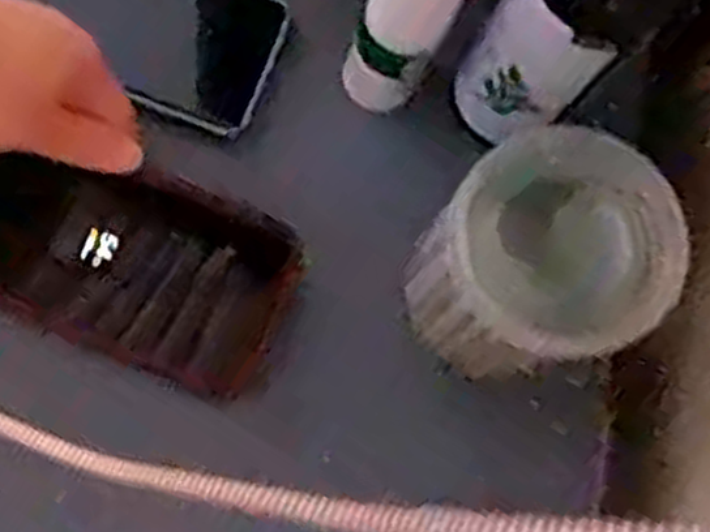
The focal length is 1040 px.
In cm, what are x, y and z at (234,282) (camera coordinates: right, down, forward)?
(-5.4, 0.7, 45.8)

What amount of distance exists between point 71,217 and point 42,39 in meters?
0.091

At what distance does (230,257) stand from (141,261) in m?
0.040

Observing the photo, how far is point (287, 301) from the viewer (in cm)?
45.9

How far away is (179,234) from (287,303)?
5.7cm

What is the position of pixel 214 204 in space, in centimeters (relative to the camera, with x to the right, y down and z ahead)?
(-6.3, -2.8, 46.3)

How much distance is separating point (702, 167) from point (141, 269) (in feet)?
0.826

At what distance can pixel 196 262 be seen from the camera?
1.503 ft

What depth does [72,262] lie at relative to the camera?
0.457 metres

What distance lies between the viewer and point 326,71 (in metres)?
0.515

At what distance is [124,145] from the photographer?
17.29 inches

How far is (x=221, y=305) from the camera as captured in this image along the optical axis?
46.0cm

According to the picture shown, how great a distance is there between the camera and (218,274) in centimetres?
45.9

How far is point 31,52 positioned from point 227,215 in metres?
0.115

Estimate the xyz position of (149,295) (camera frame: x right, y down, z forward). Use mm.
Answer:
(-92, 13, 459)

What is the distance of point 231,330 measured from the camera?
1.510 ft

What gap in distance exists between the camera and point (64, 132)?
1.366 feet
